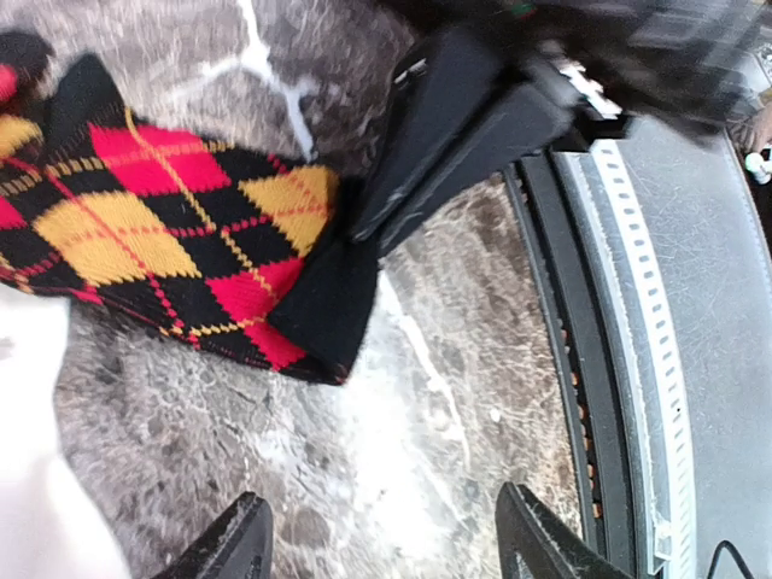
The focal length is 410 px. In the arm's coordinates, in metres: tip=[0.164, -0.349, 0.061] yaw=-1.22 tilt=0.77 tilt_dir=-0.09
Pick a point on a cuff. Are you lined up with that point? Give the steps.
Cuff: at (326, 290)
Going straight down, the gripper lands at: (335, 480)
Error right in the image: about -0.008 m
Error up in the image: about 0.063 m
Image right, in the arm's axes = (cos(yaw), sin(yaw)) = (cos(-1.22), sin(-1.22)) = (0.344, -0.939)
Image up, in the arm's axes = (-sin(yaw), cos(yaw)) = (0.939, 0.344)
Move = error right * image right + error up * image up = -0.008 * (0.344, -0.939) + 0.063 * (0.939, 0.344) = (0.056, 0.029) m
Target = tip + move = (0.164, -0.349) + (0.056, 0.029) = (0.220, -0.320) m
Length of the move = sqrt(0.056^2 + 0.029^2) = 0.063 m
Lined up (within 0.02 m)? 0.063 >= 0.02, so no
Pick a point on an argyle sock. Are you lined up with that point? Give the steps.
Argyle sock: at (181, 229)
Going straight down, the gripper lands at: (335, 480)
Error right in the image: about -0.056 m
Error up in the image: about 0.080 m
Image right, in the arm's axes = (cos(yaw), sin(yaw)) = (cos(-1.22), sin(-1.22)) = (0.344, -0.939)
Image up, in the arm's axes = (-sin(yaw), cos(yaw)) = (0.939, 0.344)
Move = error right * image right + error up * image up = -0.056 * (0.344, -0.939) + 0.080 * (0.939, 0.344) = (0.056, 0.080) m
Target = tip + move = (0.164, -0.349) + (0.056, 0.080) = (0.220, -0.269) m
Length of the move = sqrt(0.056^2 + 0.080^2) = 0.098 m
Lined up (within 0.02 m)? 0.098 >= 0.02, so no
